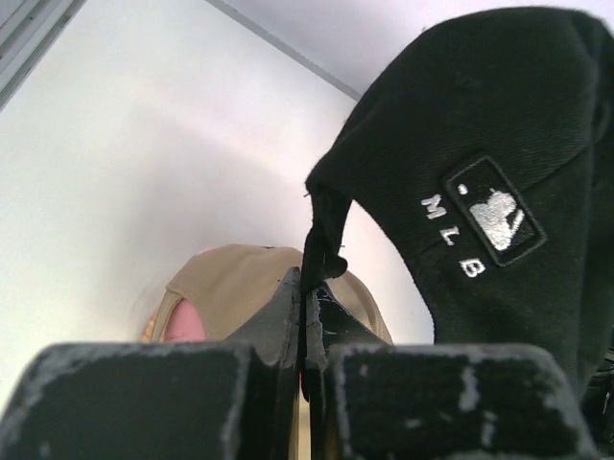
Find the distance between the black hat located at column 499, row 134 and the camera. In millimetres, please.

107 millimetres

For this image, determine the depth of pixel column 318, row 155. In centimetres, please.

59.0 centimetres

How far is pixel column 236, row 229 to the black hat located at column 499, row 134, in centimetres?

40.6 centimetres

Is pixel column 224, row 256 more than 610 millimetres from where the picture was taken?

nope

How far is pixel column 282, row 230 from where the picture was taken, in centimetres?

51.7 centimetres

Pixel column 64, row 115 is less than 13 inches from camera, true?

nope

